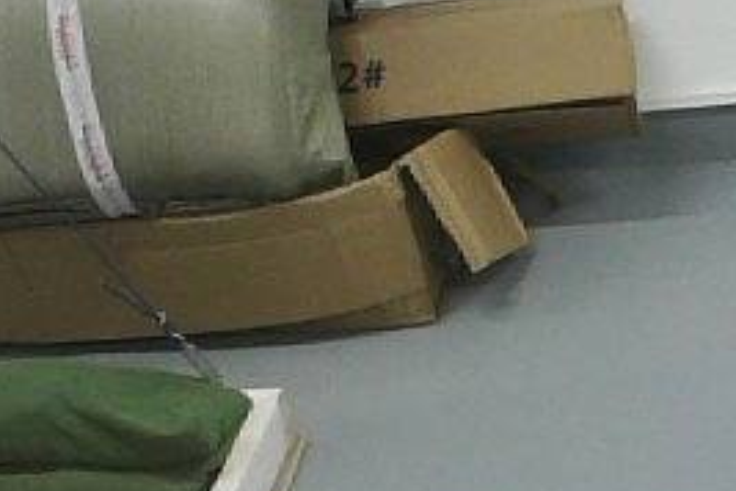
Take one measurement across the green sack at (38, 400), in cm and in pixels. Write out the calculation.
Actual size ≈ 12.8 cm
Opposite edges: (38, 359), (40, 466)
Size in the image = sqrt((40 - 38)^2 + (466 - 359)^2) = 107 px
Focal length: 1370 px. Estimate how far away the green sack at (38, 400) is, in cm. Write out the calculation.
Distance = focal length * actual size / size in the image = 1370 * 12.8 / 107 = 163.9 cm
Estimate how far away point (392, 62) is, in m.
2.179
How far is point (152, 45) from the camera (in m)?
1.890
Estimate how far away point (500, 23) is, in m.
2.170
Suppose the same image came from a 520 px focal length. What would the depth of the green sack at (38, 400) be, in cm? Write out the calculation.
Distance = focal length * actual size / size in the image = 520 * 12.8 / 107 = 62.2 cm
